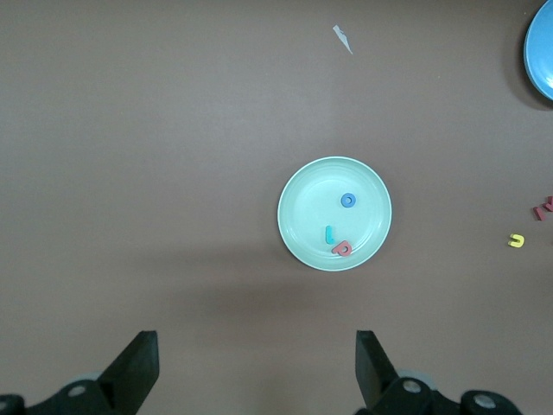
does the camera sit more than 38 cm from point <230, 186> yes
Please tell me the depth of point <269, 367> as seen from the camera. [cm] ~62.0 cm
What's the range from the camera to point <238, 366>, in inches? ~24.2 in
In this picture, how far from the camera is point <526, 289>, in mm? ~642 mm
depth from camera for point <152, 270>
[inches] ~23.0 in
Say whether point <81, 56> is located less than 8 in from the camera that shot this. no
